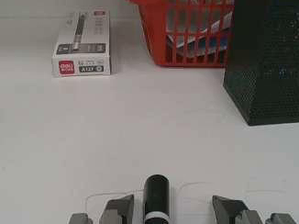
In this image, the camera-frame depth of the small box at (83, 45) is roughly 15 in.
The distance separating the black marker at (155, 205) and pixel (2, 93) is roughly 8 in.
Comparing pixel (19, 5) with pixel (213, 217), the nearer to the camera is pixel (213, 217).
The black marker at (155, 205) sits 8 in from the camera.
